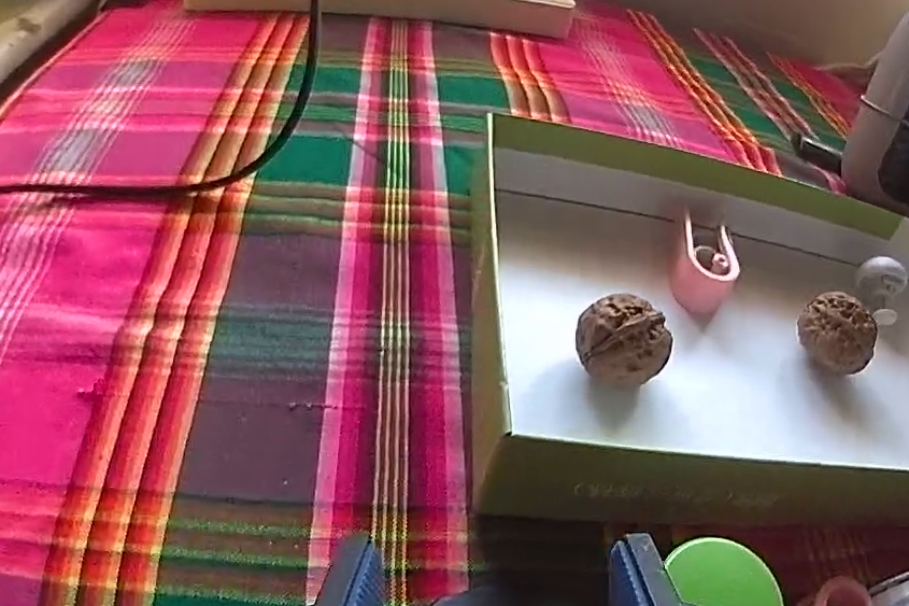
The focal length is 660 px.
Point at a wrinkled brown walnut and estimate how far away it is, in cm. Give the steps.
Position in the image: (622, 335)
Opposite edges: (623, 293), (623, 385)
Size in pixels = 385 - 293 = 92 px
True size ≈ 2.8 cm
Depth = focal length * true size / size in pixels = 660 * 2.8 / 92 = 20.1 cm
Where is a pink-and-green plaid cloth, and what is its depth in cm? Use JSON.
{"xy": [84, 441], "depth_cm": 15.5}
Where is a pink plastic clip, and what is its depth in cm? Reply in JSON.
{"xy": [706, 271], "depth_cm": 22.4}
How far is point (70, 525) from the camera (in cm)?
14.0
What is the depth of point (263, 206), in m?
0.226
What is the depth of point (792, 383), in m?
0.224
